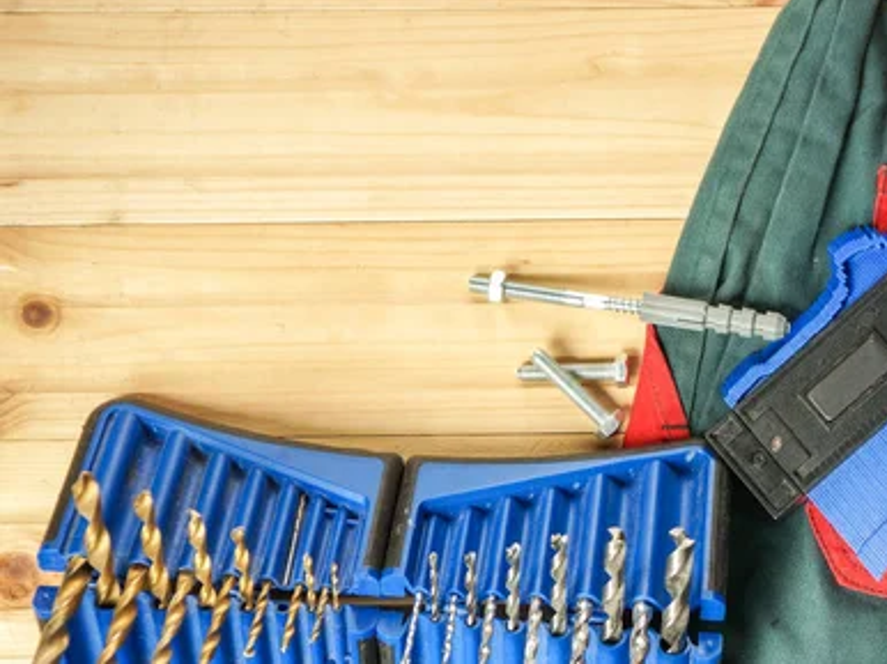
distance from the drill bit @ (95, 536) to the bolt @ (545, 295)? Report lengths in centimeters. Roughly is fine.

19 cm

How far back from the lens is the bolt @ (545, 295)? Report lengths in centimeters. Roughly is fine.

76 cm

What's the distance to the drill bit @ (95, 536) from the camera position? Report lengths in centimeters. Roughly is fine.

71 cm

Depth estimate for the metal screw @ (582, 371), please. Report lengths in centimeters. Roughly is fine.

76 cm

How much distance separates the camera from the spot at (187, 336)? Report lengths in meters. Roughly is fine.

0.77 m

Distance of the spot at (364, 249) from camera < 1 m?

Yes

